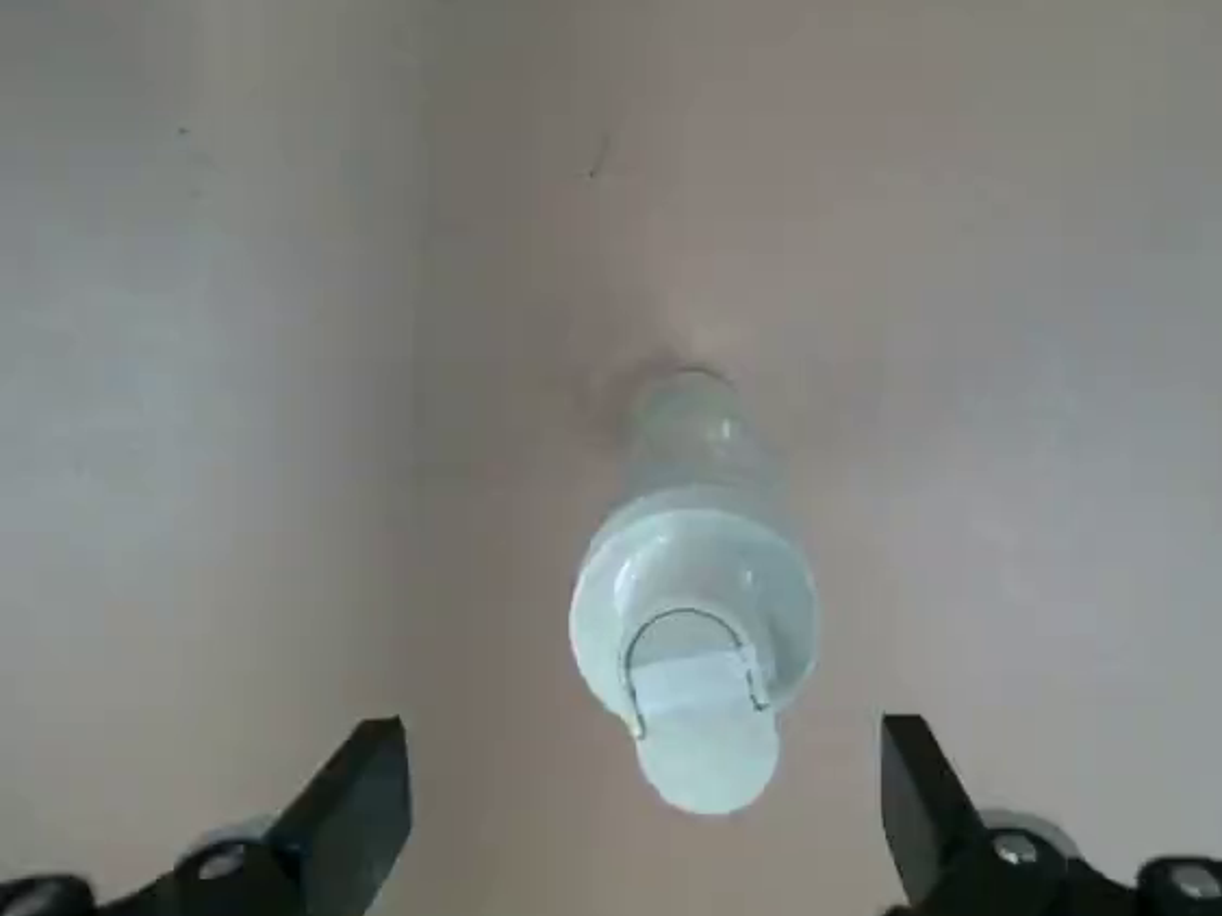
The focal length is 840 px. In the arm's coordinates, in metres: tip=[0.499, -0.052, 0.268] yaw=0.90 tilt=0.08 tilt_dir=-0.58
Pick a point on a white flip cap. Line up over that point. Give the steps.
White flip cap: pixel (695, 650)
Where the gripper would land: (654, 692)
Offset right in the picture ≈ 0.008 m
Offset up in the picture ≈ 0.008 m
Picture right, in the arm's axes = (cos(yaw), sin(yaw)) = (cos(0.90), sin(0.90)) = (0.622, 0.783)
Picture up, in the arm's axes = (-sin(yaw), cos(yaw)) = (-0.783, 0.622)
Move = offset right · picture right + offset up · picture up = 0.008 · (0.622, 0.783) + 0.008 · (-0.783, 0.622) = (-0.001, 0.011) m
Goal = tip + move = (0.499, -0.052) + (-0.001, 0.011) = (0.498, -0.041) m
Distance to move = √((-0.001)² + 0.011²) = 0.011 m
Lined up before moving (within 0.02 m)? 0.011 < 0.02, so yes
